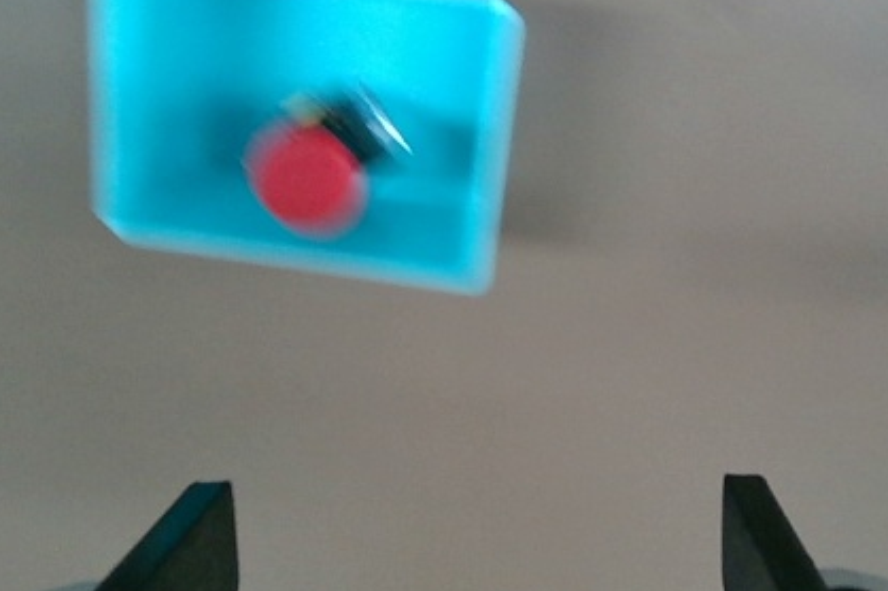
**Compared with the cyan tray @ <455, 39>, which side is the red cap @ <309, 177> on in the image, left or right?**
left

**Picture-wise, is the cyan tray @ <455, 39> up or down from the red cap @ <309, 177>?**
up

